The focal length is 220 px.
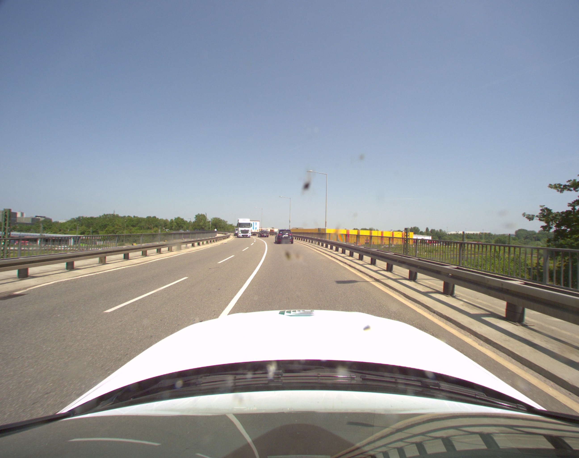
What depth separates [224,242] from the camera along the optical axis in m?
25.7

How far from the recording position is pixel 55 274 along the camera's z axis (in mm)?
6996

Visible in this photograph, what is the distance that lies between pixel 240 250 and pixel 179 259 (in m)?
4.88

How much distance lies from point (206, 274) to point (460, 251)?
890 centimetres

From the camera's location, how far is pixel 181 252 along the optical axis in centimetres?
1420

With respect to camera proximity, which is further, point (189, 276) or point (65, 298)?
point (189, 276)

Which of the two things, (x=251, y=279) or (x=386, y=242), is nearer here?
(x=251, y=279)

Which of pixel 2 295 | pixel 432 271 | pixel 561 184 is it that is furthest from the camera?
pixel 561 184

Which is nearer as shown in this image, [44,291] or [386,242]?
[44,291]

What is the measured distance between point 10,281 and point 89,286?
2.35 metres

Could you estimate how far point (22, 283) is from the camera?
19.7ft

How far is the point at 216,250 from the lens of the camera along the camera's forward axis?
51.4 feet

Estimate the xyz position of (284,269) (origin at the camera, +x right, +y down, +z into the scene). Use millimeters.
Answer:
(-355, 1548, 8205)

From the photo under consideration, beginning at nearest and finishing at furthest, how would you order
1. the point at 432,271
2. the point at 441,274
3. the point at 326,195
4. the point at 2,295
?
1. the point at 441,274
2. the point at 432,271
3. the point at 2,295
4. the point at 326,195

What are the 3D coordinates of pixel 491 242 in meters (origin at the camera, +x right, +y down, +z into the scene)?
(5.91, 0.44, 6.47)

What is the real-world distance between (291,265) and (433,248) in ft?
19.6

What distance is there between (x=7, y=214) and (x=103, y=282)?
93.4 ft

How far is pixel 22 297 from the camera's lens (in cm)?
511

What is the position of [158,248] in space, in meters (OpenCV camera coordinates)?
(-8.21, 1.26, 13.13)

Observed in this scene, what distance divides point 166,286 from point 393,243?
36.6ft

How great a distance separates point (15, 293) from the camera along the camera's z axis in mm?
5463

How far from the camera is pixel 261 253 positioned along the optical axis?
13569 mm

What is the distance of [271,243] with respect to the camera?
22.7 meters
